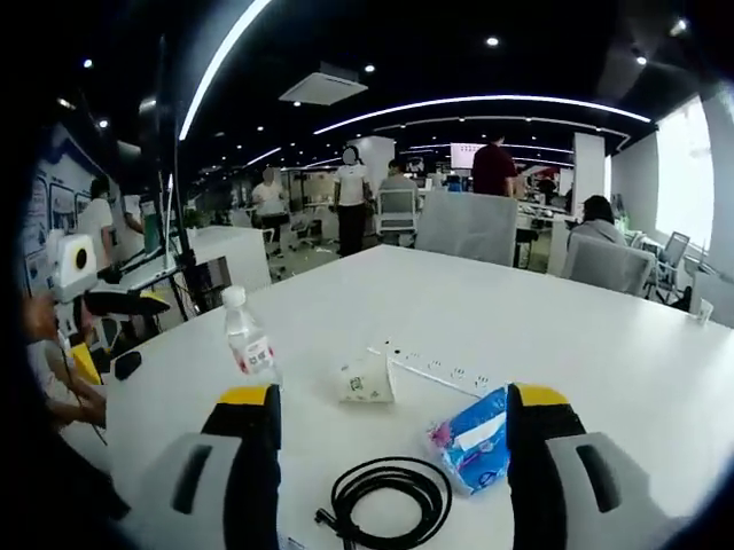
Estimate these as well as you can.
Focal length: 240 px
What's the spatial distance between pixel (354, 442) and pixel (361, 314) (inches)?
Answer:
Approximately 13.0 in.
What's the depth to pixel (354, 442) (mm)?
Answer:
Roughly 253 mm from the viewpoint.
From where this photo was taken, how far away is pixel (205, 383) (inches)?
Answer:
That's 12.6 in.
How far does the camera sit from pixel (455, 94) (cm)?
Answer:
Pixel (455, 94) sits about 315.3 cm away.
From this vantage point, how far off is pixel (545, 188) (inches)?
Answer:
Its depth is about 166.2 in.
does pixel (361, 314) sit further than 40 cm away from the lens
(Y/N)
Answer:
Y
